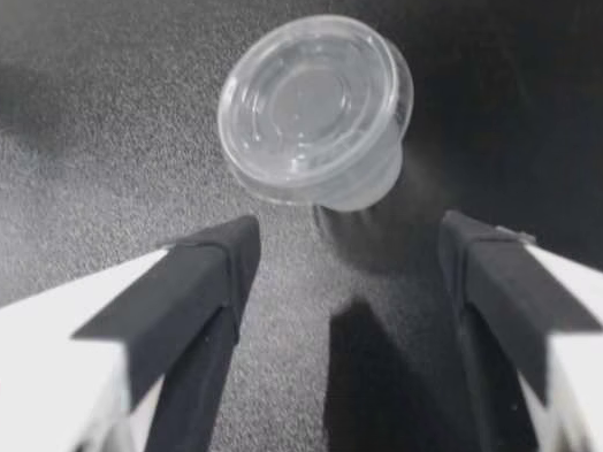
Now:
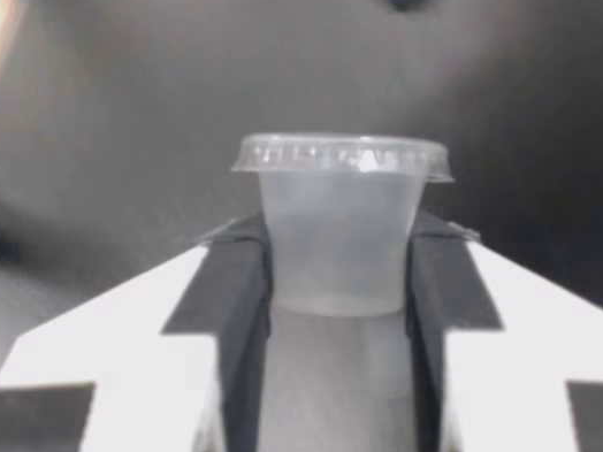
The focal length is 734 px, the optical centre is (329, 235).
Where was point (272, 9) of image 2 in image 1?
out of view
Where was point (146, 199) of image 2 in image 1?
[51, 8]
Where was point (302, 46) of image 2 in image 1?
out of view
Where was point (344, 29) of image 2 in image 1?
out of view
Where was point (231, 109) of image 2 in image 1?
out of view
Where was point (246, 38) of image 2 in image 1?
out of view
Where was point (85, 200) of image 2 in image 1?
out of view
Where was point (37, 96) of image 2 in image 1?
out of view
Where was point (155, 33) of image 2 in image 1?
out of view
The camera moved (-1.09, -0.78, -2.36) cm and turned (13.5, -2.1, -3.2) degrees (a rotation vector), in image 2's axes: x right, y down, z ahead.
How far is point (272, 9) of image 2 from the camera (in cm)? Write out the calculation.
Match in image 1: out of view, so can't triangulate
Estimated depth: about 32.7 cm
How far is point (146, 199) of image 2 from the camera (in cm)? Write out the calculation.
Match in image 1: (51, 8)
Lens distortion: small
Corrected for the turn = (51, 8) rotated by (-13.5, 2.1, 3.2) degrees = (101, 176)
Shift in x = 101 - 146 = -45 px
Pixels from centre = 101 - 329 = -228 px
Depth = (focal length * move right - pixels from centre * move ahead) / shift = (734 * (-1.09) - (-228) * (-2.36)) / (-45) = (-800.06 - 538.08) / (-45) = -1338.14 / (-45) = 29.7 cm
